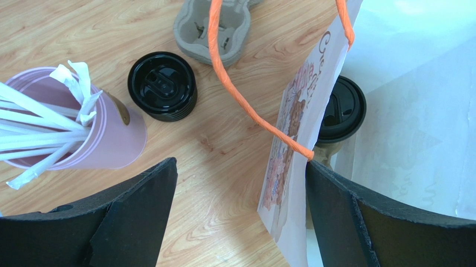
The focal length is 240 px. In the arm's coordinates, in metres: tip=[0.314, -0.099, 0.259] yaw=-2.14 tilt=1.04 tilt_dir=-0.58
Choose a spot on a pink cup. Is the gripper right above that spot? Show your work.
Pink cup: at (111, 148)
Where the gripper would land: (235, 172)
Gap right in the picture ~ -0.154 m
Gap up in the picture ~ 0.024 m
Picture right, in the arm's axes = (cos(yaw), sin(yaw)) = (cos(-2.14), sin(-2.14)) = (-0.539, -0.842)
Picture up, in the arm's axes = (-sin(yaw), cos(yaw)) = (0.842, -0.539)
Move = gap right * picture right + gap up * picture up = -0.154 * (-0.539, -0.842) + 0.024 * (0.842, -0.539) = (0.103, 0.117) m
New position = tip + move = (0.314, -0.099) + (0.103, 0.117) = (0.417, 0.018) m
Length of the move = sqrt(0.103**2 + 0.117**2) = 0.156 m
Lined up (within 0.02 m)? 0.156 >= 0.02, so no
